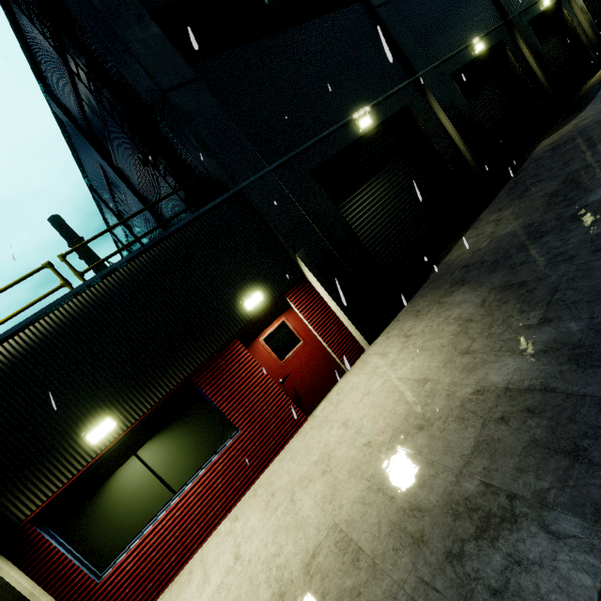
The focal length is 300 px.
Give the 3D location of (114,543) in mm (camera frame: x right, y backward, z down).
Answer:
(-3206, -5168, 4175)

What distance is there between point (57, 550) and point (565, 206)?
11.6m

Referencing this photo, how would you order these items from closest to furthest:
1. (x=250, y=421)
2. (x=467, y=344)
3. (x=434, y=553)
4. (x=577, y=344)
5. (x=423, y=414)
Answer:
(x=434, y=553) < (x=577, y=344) < (x=423, y=414) < (x=467, y=344) < (x=250, y=421)

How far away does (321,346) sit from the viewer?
24.1 feet

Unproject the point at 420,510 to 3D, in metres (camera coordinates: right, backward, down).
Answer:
(1.30, -3.27, 2.28)

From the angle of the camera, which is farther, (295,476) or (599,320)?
(295,476)

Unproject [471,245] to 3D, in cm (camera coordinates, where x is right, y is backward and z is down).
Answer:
(481, -843, -154)

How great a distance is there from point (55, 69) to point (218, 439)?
13.9 m

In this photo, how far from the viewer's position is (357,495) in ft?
13.1

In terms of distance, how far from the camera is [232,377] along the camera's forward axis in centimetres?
628

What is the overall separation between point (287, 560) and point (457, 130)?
41.6 ft

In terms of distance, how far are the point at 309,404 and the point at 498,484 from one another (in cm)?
442

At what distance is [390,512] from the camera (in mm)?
3490

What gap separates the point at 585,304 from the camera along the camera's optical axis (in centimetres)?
404

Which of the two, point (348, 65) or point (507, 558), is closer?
point (507, 558)

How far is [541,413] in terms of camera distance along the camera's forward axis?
324cm

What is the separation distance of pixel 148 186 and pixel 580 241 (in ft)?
43.5

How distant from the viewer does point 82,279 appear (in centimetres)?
606

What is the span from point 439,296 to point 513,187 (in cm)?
615

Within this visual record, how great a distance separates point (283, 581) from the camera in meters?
3.70

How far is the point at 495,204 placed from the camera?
32.8 feet

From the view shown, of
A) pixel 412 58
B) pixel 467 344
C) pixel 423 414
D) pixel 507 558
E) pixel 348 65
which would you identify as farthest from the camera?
pixel 412 58

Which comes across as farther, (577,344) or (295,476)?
(295,476)
